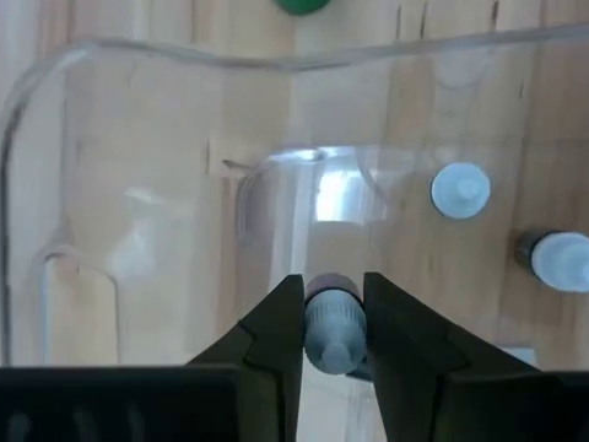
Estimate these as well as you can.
In the gripper's forward direction, the gap from the tips to the small bottle at x=561, y=255 measures 1.1 cm.
Relative to the jaws, the side-to-side position of the small bottle at x=561, y=255 is 6.7 cm right.
